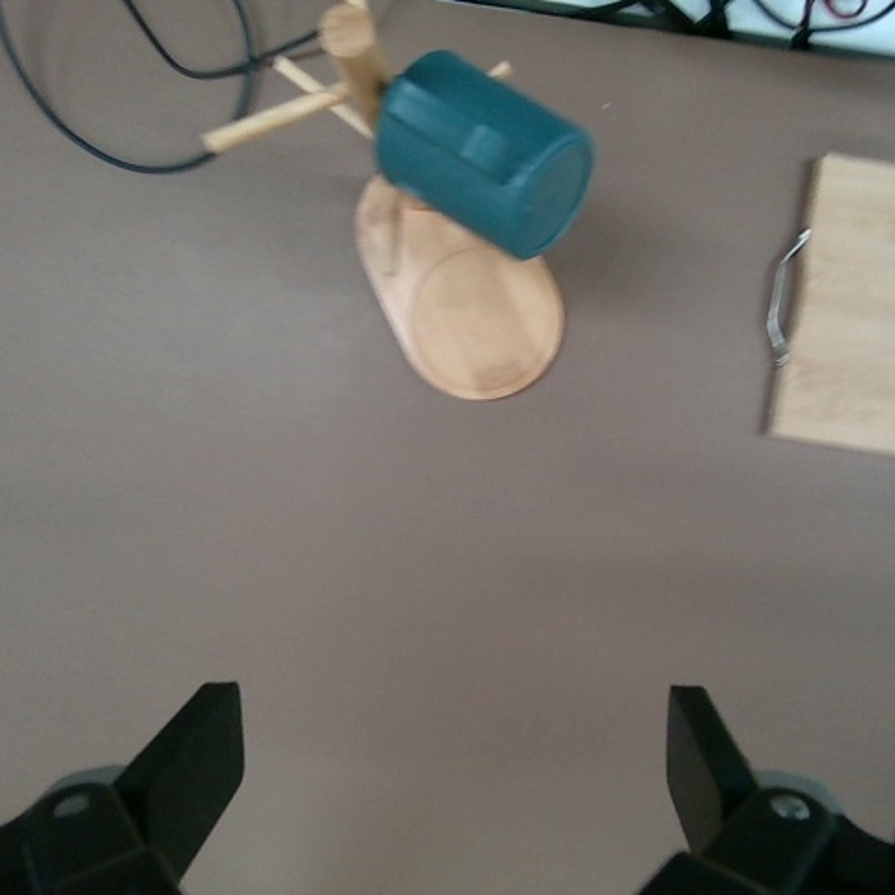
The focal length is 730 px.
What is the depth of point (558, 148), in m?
0.36
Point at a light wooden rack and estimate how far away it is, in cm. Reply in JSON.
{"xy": [467, 317], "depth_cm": 61.6}
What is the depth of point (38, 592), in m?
0.64
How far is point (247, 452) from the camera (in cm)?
63.4
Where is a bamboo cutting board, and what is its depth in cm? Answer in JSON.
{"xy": [867, 299], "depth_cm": 61.1}
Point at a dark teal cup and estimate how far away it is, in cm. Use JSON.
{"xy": [474, 153], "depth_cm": 36.0}
